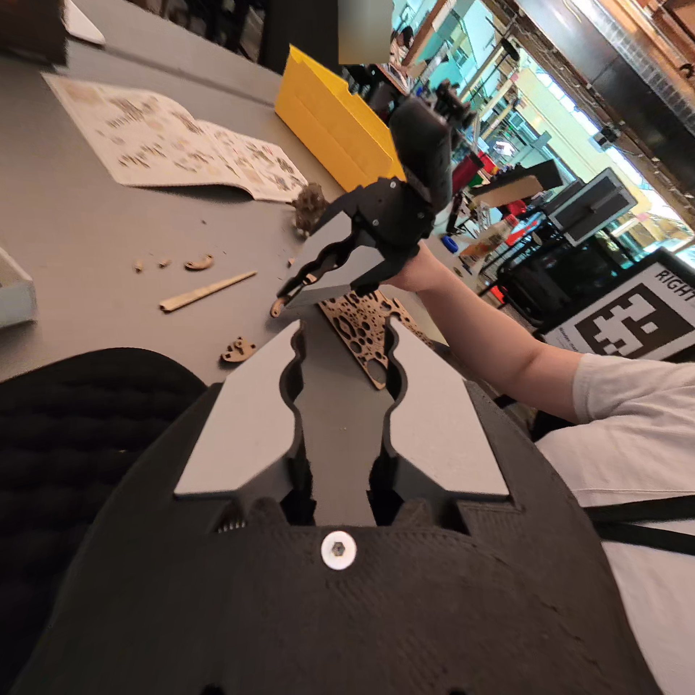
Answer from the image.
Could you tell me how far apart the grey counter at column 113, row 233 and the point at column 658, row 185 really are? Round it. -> ~7.6 m
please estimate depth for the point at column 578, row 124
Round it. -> ~5.0 m
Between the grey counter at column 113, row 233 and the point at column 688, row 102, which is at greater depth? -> The point at column 688, row 102
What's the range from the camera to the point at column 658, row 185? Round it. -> ~4.9 m
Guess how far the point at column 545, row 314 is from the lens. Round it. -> ~2.1 m
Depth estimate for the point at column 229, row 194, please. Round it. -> ~0.3 m
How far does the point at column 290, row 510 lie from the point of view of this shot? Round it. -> ~0.2 m
